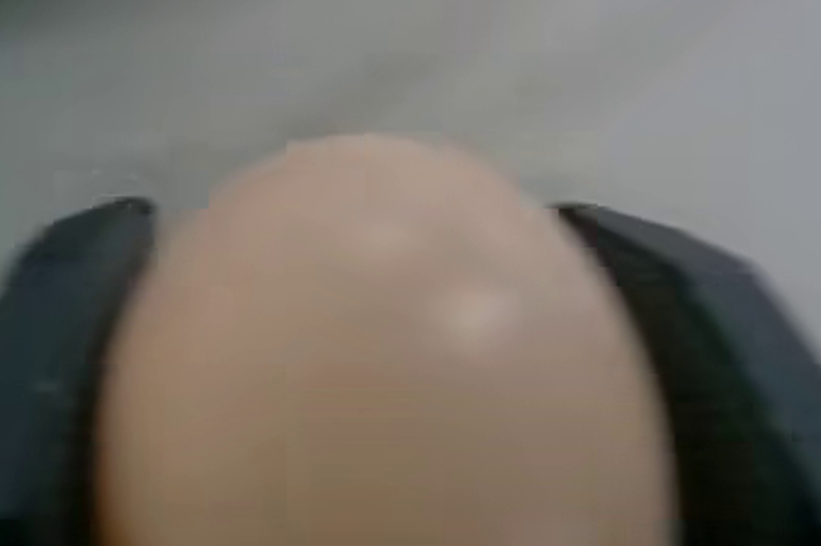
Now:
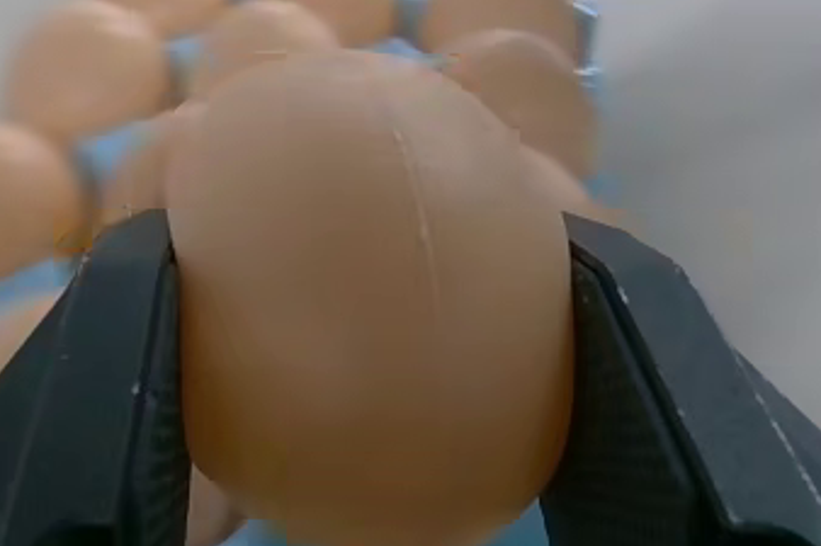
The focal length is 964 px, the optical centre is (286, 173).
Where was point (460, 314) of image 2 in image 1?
moved
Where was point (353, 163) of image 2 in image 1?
moved
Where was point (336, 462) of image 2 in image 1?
moved
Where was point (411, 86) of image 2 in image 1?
moved
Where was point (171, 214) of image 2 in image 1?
moved
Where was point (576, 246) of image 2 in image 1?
on the gripper
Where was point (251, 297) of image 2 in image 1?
moved
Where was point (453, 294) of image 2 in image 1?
moved
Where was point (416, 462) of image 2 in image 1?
moved
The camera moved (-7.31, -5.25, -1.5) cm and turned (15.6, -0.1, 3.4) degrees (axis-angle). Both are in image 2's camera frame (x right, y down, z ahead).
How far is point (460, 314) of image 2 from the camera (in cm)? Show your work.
In image 1: it moved, so can't triangulate
Depth by eye ≈ 7.5 cm
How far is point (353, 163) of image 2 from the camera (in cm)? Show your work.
In image 1: it moved, so can't triangulate
Depth by eye ≈ 7.9 cm
